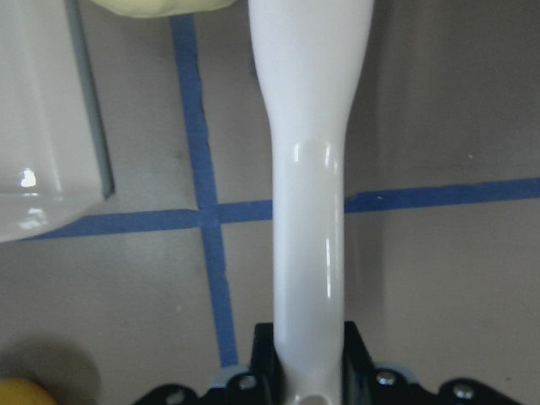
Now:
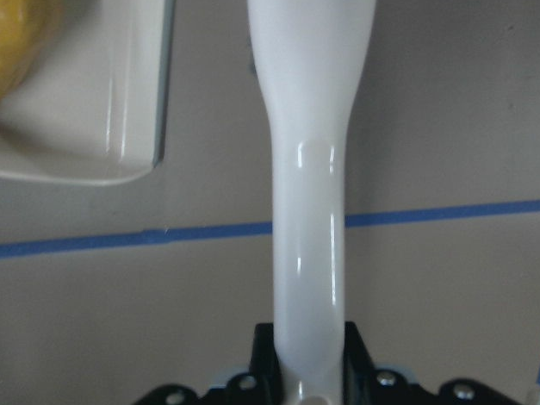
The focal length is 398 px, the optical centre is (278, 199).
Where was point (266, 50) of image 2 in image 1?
moved
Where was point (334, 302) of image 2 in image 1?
moved
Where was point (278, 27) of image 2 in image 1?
moved
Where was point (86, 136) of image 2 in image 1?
out of view
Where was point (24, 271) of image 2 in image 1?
out of view
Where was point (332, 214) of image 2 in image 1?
moved
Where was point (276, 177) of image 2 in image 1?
moved
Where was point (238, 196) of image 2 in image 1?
out of view
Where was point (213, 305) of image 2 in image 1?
out of view
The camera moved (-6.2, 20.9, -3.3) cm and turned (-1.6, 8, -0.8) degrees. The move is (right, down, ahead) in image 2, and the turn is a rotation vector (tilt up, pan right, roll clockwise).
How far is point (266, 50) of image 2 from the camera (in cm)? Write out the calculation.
Same point in image 1: it moved, so can't triangulate
Depth ≈ 12.0 cm
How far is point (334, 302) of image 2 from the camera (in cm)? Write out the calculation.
Same point in image 1: it moved, so can't triangulate
Depth ≈ 12.7 cm
